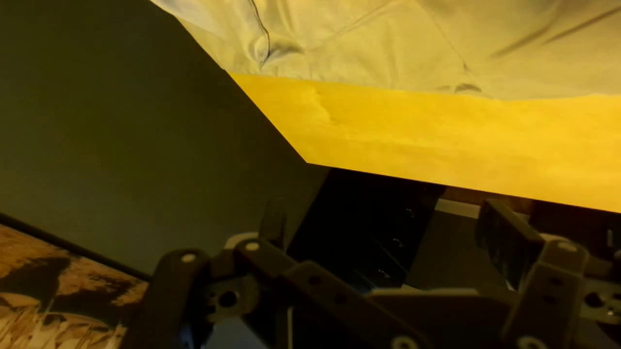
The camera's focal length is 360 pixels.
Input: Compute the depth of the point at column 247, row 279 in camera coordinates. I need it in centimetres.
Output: roughly 11.0 centimetres
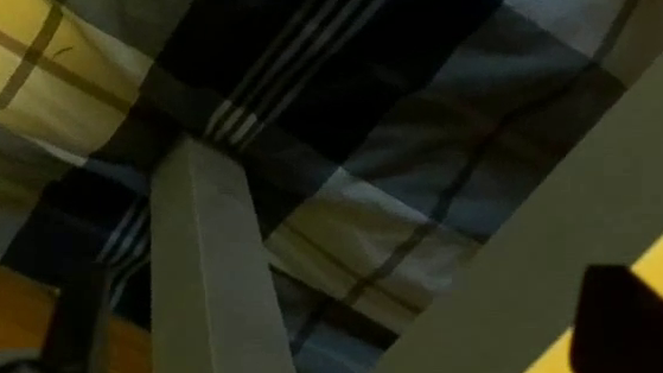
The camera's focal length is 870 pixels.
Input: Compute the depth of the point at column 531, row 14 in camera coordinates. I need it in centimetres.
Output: roughly 57.0 centimetres
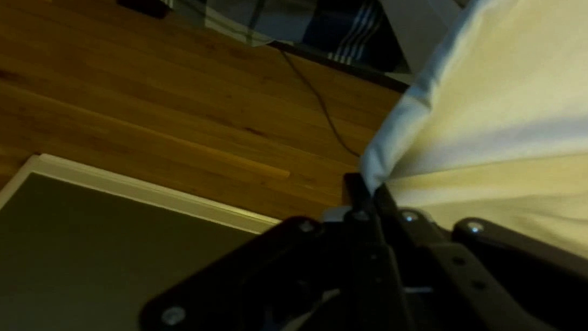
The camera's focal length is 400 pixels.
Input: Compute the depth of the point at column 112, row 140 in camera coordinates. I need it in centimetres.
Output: roughly 154.5 centimetres
